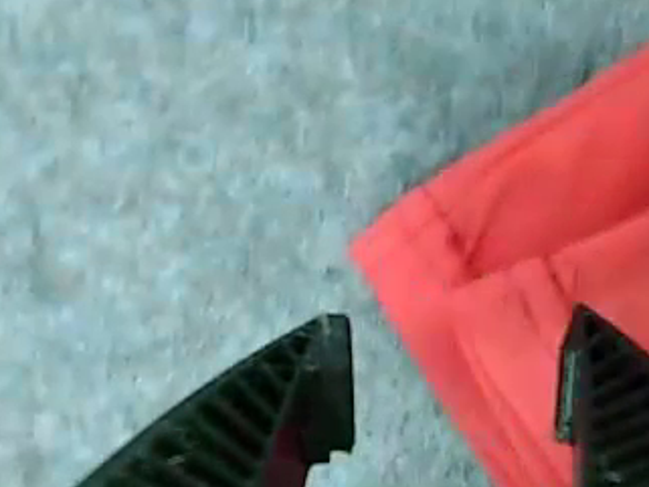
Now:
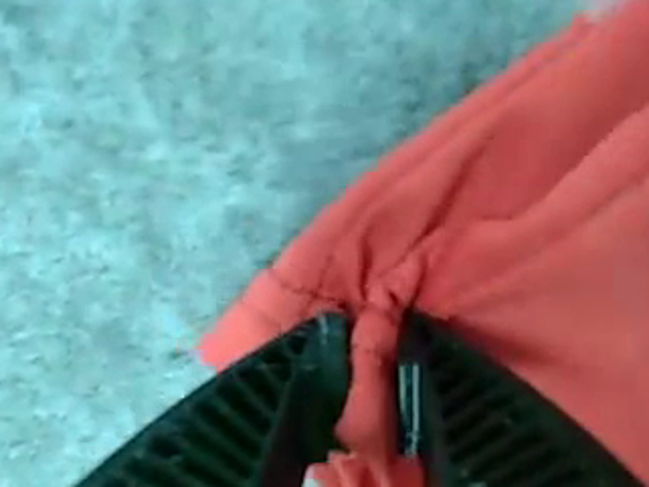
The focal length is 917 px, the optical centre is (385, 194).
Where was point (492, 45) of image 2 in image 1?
[606, 40]
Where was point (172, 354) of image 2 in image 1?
[328, 270]
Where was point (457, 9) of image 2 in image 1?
[584, 10]
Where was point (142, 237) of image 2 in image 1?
[322, 169]
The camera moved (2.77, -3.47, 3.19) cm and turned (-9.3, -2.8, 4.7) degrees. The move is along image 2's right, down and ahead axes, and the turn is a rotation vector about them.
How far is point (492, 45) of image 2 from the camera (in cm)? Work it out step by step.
In image 1: (606, 40)
Lens distortion: small
Corrected for the turn = (606, 40) rotated by (9.3, 2.8, -4.7) degrees = (644, -143)
Shift in y = -143 − 45 = -188 px
Pixels from centre = -143 − 194 = -337 px
Depth = (focal length × move down − pixels from centre × move ahead) / shift = (917 × (-3.47) − (-337) × 3.19) / (-188) = (-3181.99 − (-1075.03)) / (-188) = -2106.96 / (-188) = 11.2 cm
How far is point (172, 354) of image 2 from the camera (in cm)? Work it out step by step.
In image 1: (328, 270)
Lens distortion: small
Corrected for the turn = (328, 270) rotated by (9.3, 2.8, -4.7) degrees = (373, 124)
Shift in y = 124 − 354 = -230 px
Pixels from centre = 124 − 194 = -70 px
Depth = (focal length × move down − pixels from centre × move ahead) / shift = (917 × (-3.47) − (-70) × 3.19) / (-230) = (-3181.99 − (-223.3)) / (-230) = -2958.69 / (-230) = 12.9 cm
